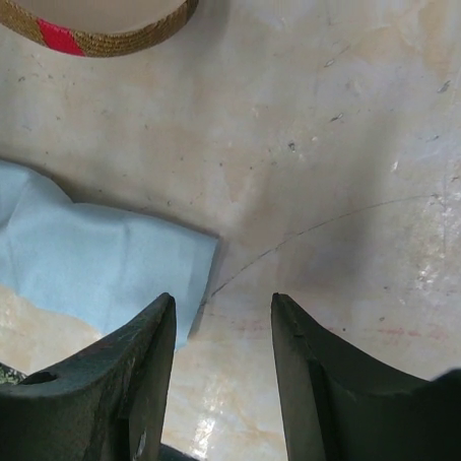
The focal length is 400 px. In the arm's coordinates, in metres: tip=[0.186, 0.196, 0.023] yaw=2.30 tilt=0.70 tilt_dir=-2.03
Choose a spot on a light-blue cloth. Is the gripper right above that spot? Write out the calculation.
Light-blue cloth: at (84, 259)
Going straight down, the gripper lands at: (236, 288)
Error right in the image ≈ -0.070 m
Error up in the image ≈ 0.007 m
Image right, in the arm's axes = (cos(yaw), sin(yaw)) = (cos(2.30), sin(2.30)) = (-0.666, 0.746)
Image up, in the arm's axes = (-sin(yaw), cos(yaw)) = (-0.746, -0.666)
Move = error right * image right + error up * image up = -0.070 * (-0.666, 0.746) + 0.007 * (-0.746, -0.666) = (0.041, -0.057) m
Goal = tip + move = (0.186, 0.196) + (0.041, -0.057) = (0.227, 0.139) m
Distance to move = sqrt(0.041^2 + (-0.057)^2) = 0.070 m
Lined up (within 0.02 m)? 0.070 >= 0.02, so no
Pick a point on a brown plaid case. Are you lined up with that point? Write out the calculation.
Brown plaid case: at (94, 24)
Going straight down, the gripper lands at: (236, 288)
Error right in the image ≈ -0.024 m
Error up in the image ≈ 0.086 m
Image right, in the arm's axes = (cos(yaw), sin(yaw)) = (cos(2.30), sin(2.30)) = (-0.666, 0.746)
Image up, in the arm's axes = (-sin(yaw), cos(yaw)) = (-0.746, -0.666)
Move = error right * image right + error up * image up = -0.024 * (-0.666, 0.746) + 0.086 * (-0.746, -0.666) = (-0.048, -0.075) m
Goal = tip + move = (0.186, 0.196) + (-0.048, -0.075) = (0.138, 0.121) m
Distance to move = sqrt((-0.048)^2 + (-0.075)^2) = 0.089 m
Lined up (within 0.02 m)? 0.089 >= 0.02, so no
